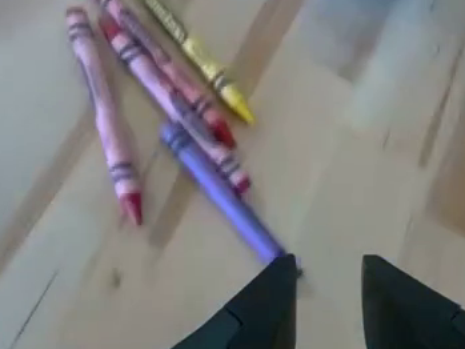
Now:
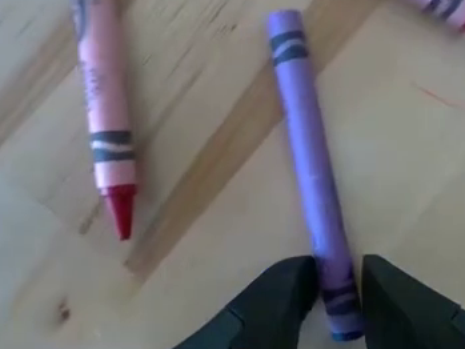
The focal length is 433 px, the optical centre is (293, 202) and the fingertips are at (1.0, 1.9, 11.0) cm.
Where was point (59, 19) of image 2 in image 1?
[79, 118]
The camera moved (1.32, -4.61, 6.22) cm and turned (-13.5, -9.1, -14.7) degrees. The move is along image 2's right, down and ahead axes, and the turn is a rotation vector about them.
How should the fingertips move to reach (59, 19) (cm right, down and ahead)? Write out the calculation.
In image 1: (79, 118)
Lens distortion: small
With the camera's turn undone = (79, 118) rotated by (13.5, 9.1, 14.7) degrees = (185, -32)
Disparity in x = 185 − 59 = 126 px
Pixels from centre = 185 − 293 = -108 px
Depth = (focal length × move right − pixels from centre × move ahead) / disparity = (433 × 1.32 − (-108) × 6.22) / 126 = (571.56 − (-671.76)) / 126 = 1243.32 / 126 = 9.9 cm
Right of the camera = (x − centre x) × depth / focal length = (59 − 293) × 9.9 / 433 = -5.4 cm
Down from the camera = (y − centre y) × depth / focal length = (19 − 202) × 9.9 / 433 = -4.2 cm
Offset = (right, down, depth) − fingertips = (-5.4, -4.2, 9.9) − (1.0, 1.9, 11.0) = (-6.4, -6.1, -1.1) cm
Between the fingers? no
